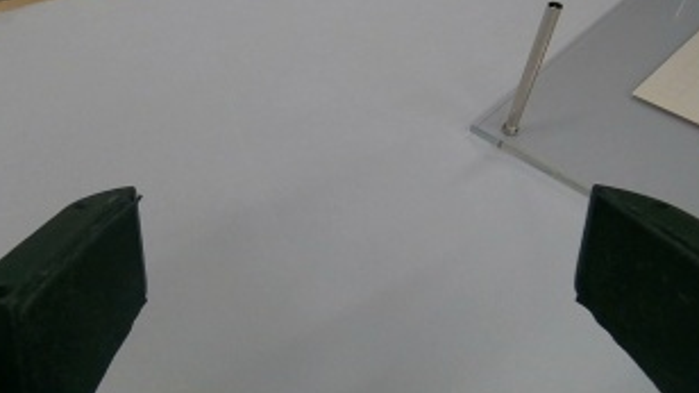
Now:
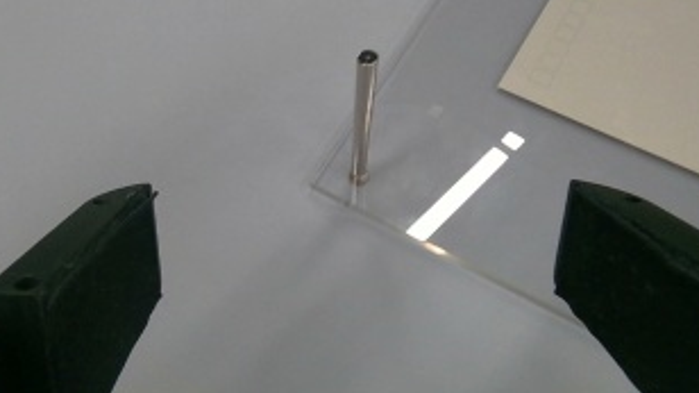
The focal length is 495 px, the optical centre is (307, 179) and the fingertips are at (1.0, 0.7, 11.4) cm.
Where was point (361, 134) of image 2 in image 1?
[523, 92]
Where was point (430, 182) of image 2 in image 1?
[569, 145]
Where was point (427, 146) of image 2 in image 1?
[569, 122]
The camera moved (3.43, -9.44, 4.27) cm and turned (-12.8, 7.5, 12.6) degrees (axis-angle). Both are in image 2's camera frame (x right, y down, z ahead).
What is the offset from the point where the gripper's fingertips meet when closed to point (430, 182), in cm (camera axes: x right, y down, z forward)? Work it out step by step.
Match in image 1: (569, 145)
Lens distortion: small
Corrected for the turn = (569, 145) rotated by (12.8, -7.5, -12.6) degrees = (477, -14)
Disparity in y = -14 − 182 = -196 px
Pixels from centre = -14 − 179 = -193 px
Depth = (focal length × move down − pixels from centre × move ahead) ÷ disparity = (495 × (-9.44) − (-193) × 4.27) ÷ (-196) = (-4672.8 − (-824.11)) ÷ (-196) = -3848.69 ÷ (-196) = 19.6 cm
Right of the camera = (x − centre x) × depth ÷ focal length = (430 − 307) × 19.6 ÷ 495 = 4.9 cm
Down from the camera = (y − centre y) × depth ÷ focal length = (182 − 179) × 19.6 ÷ 495 = 0.1 cm
From the fingertips = (right, down, depth) − fingertips = (4.9, 0.1, 19.6) − (1.0, 0.7, 11.4) = (3.9, -0.6, 8.2) cm
Between the fingers? no
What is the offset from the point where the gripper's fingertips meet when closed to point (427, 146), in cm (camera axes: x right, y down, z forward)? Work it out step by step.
Match in image 1: (569, 122)
Lens distortion: small
Corrected for the turn = (569, 122) rotated by (12.8, -7.5, -12.6) degrees = (474, -38)
Disparity in y = -38 − 146 = -184 px
Pixels from centre = -38 − 179 = -217 px
Depth = (focal length × move down − pixels from centre × move ahead) ÷ disparity = (495 × (-9.44) − (-217) × 4.27) ÷ (-184) = (-4672.8 − (-926.59)) ÷ (-184) = -3746.21 ÷ (-184) = 20.4 cm
Right of the camera = (x − centre x) × depth ÷ focal length = (427 − 307) × 20.4 ÷ 495 = 4.9 cm
Down from the camera = (y − centre y) × depth ÷ focal length = (146 − 179) × 20.4 ÷ 495 = -1.4 cm
From the fingertips = (right, down, depth) − fingertips = (4.9, -1.4, 20.4) − (1.0, 0.7, 11.4) = (3.9, -2.1, 9.0) cm
Between the fingers? no
